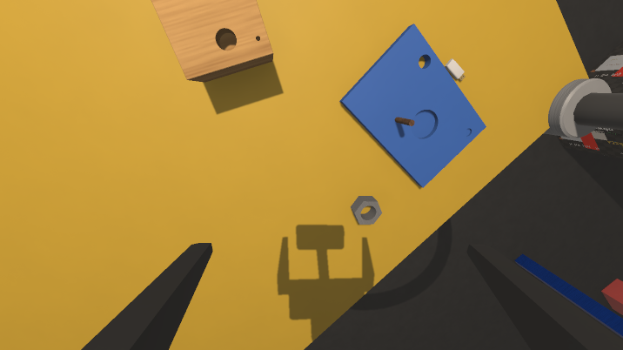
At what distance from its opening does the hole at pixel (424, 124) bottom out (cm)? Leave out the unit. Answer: 0.7
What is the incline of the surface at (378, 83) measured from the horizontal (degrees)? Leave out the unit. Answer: 0
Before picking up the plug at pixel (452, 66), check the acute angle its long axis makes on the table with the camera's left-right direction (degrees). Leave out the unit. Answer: 38
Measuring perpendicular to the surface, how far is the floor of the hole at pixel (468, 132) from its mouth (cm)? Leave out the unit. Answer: 0.3
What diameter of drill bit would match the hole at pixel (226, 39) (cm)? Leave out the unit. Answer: 1.9
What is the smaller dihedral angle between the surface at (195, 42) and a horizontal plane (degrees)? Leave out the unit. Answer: 0
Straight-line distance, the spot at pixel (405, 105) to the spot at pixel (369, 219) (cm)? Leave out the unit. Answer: 17.2
